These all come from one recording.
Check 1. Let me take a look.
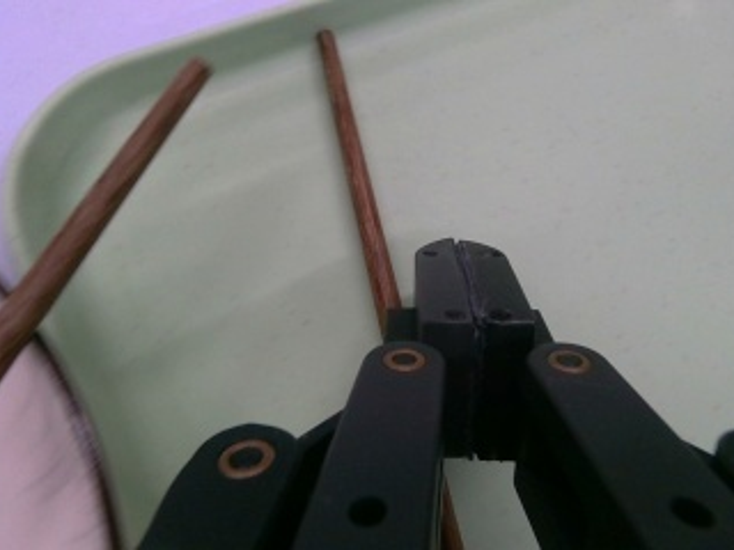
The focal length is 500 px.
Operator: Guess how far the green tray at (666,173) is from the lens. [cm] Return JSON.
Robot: {"answer_cm": 12.7}
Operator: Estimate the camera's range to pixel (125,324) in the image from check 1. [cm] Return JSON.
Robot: {"answer_cm": 10.9}
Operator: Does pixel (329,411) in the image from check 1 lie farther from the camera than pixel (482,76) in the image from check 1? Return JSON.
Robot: {"answer": false}
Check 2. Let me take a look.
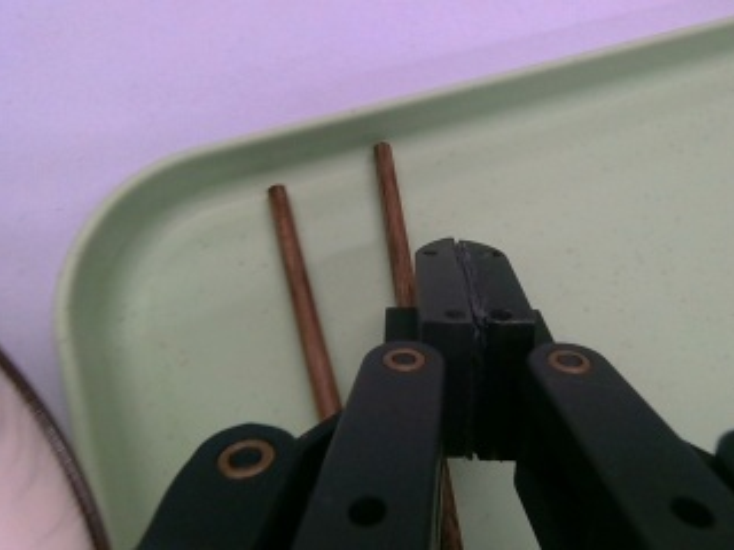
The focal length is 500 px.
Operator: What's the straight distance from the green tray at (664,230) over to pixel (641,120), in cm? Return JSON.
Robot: {"answer_cm": 3.6}
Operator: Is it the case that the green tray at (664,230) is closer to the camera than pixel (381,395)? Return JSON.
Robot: {"answer": false}
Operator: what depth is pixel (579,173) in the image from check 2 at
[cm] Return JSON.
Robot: {"answer_cm": 13.1}
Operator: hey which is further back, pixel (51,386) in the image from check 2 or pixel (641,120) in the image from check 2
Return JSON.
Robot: {"answer": "pixel (641,120) in the image from check 2"}
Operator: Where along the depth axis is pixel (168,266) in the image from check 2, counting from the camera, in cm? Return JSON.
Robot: {"answer_cm": 11.5}
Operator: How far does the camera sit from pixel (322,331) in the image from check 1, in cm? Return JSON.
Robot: {"answer_cm": 11.1}
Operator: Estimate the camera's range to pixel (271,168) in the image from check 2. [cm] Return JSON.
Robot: {"answer_cm": 12.2}
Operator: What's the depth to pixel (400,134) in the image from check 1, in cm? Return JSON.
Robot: {"answer_cm": 12.7}
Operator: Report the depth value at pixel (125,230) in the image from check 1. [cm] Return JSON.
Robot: {"answer_cm": 11.5}
